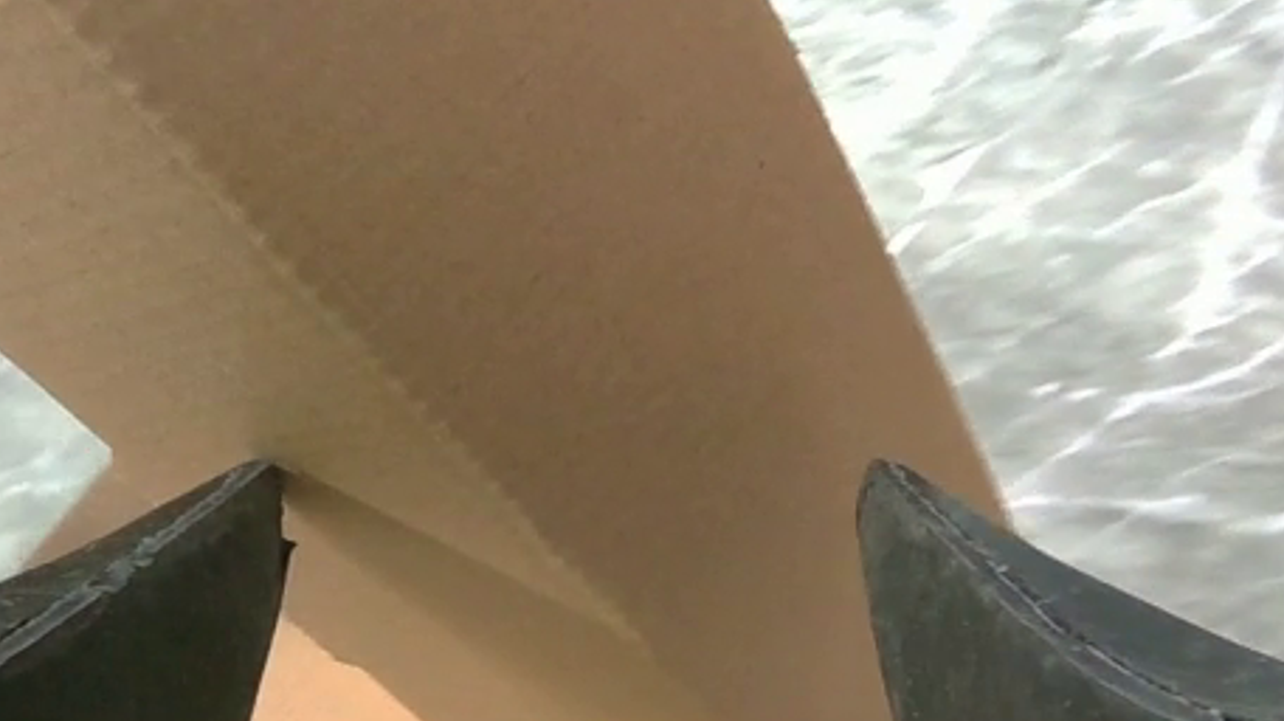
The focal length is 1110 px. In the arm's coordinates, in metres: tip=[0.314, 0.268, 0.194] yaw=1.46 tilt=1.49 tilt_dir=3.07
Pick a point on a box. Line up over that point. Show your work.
Box: pixel (344, 116)
Spot straight below the gripper: (566, 489)
Offset right in the image ~ -0.001 m
Offset up in the image ~ 0.014 m
Image right, in the arm's axes = (cos(yaw), sin(yaw)) = (cos(1.46), sin(1.46)) = (0.111, 0.994)
Image up, in the arm's axes = (-sin(yaw), cos(yaw)) = (-0.994, 0.111)
Move = offset right * image right + offset up * image up = -0.001 * (0.111, 0.994) + 0.014 * (-0.994, 0.111) = (-0.014, 0.001) m
Target = tip + move = (0.314, 0.268) + (-0.014, 0.001) = (0.300, 0.269) m
Length of the move = sqrt((-0.014)**2 + 0.001**2) = 0.014 m
Lined up already (within 0.02 m)? 0.014 < 0.02, so yes
